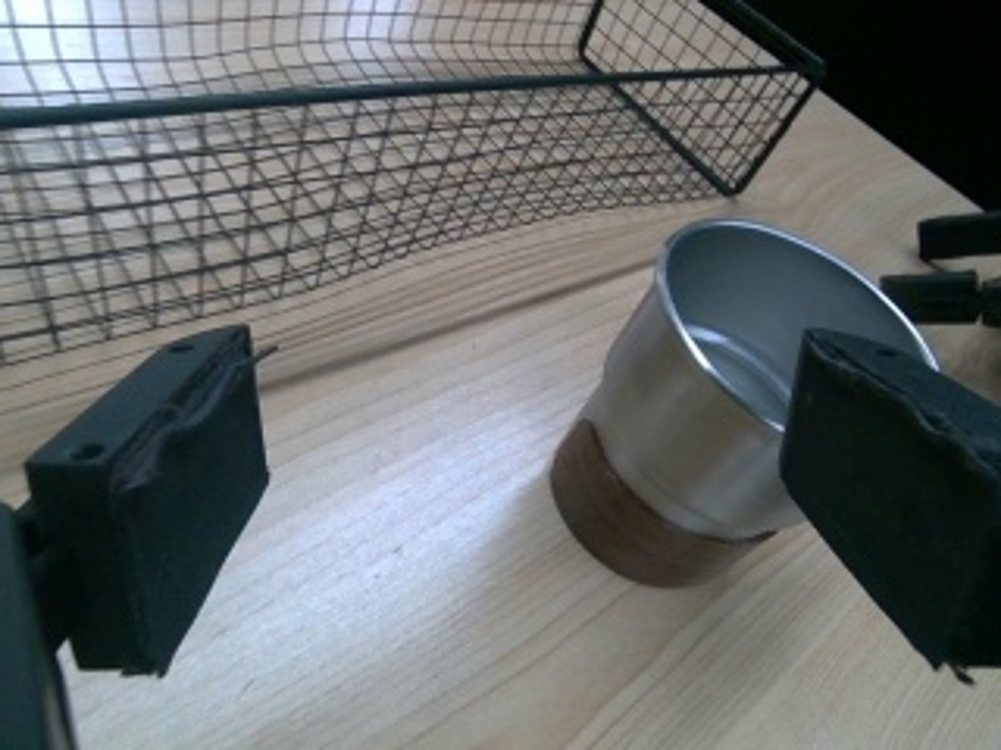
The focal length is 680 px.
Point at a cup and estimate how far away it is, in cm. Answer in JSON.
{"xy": [667, 492], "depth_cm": 17.1}
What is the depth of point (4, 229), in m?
0.216
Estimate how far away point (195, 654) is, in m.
0.159
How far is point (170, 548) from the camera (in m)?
0.075
